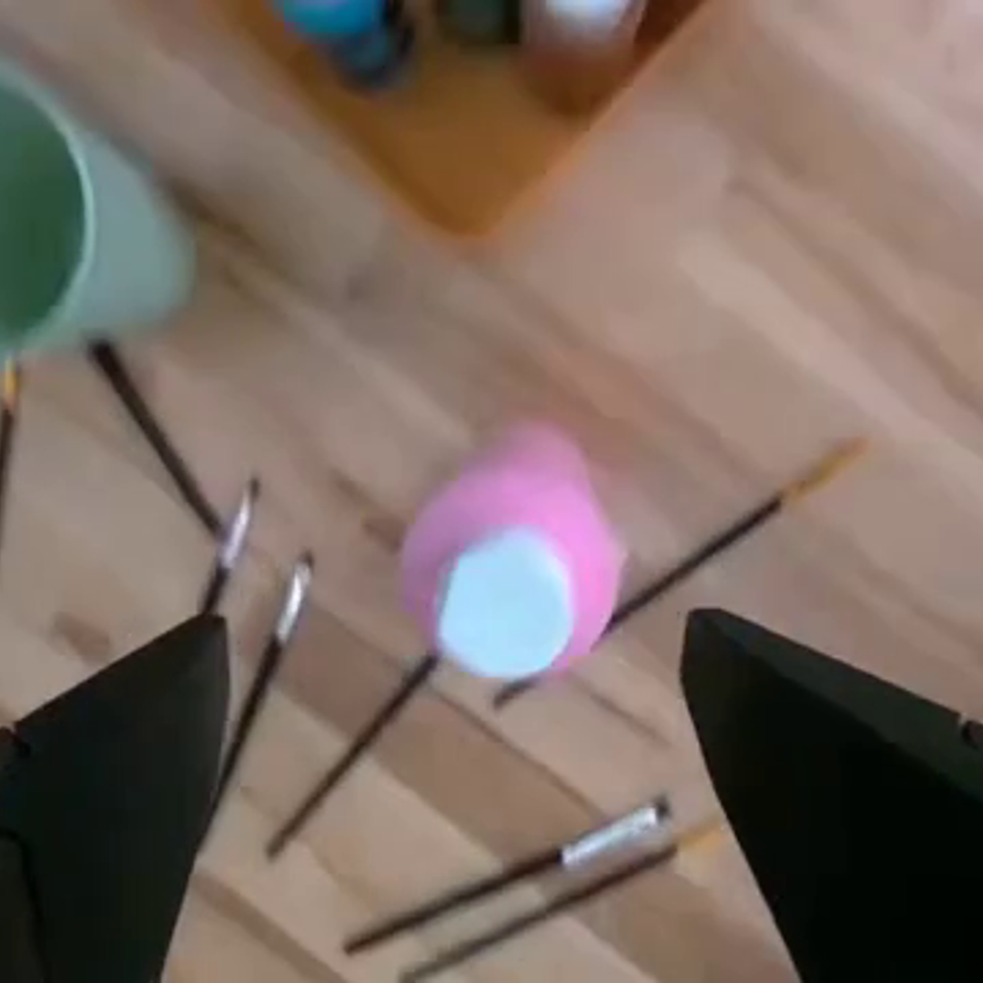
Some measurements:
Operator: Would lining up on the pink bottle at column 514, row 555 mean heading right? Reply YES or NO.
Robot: YES.
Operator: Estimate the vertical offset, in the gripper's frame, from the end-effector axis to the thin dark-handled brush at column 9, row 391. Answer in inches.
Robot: 1.2in down.
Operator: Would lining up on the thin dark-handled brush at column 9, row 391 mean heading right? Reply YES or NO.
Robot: NO.
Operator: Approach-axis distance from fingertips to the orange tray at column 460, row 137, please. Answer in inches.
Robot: 9.5in.
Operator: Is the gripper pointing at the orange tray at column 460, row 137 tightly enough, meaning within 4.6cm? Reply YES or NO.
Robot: NO.
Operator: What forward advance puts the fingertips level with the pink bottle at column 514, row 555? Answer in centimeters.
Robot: 5.9cm.
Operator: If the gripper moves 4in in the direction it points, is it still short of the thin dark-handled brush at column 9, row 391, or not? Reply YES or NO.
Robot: YES.
